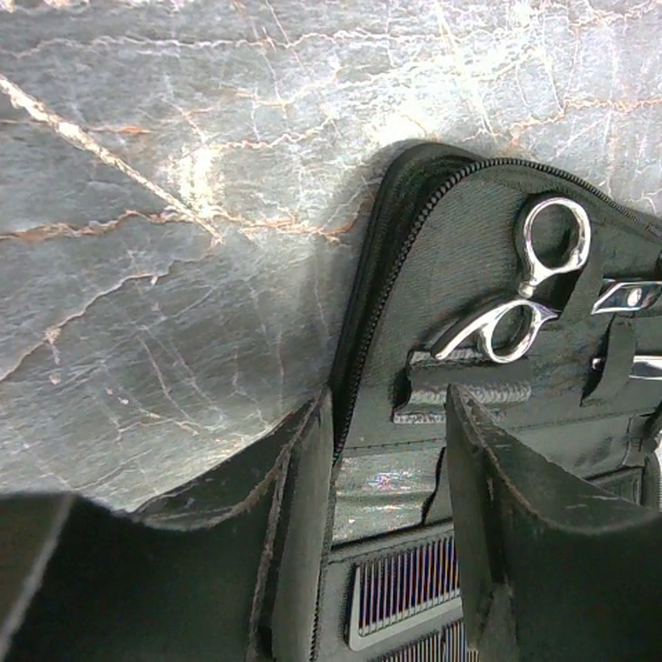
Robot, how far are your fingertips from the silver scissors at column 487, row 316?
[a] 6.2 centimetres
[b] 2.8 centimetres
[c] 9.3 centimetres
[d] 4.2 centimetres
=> [d]
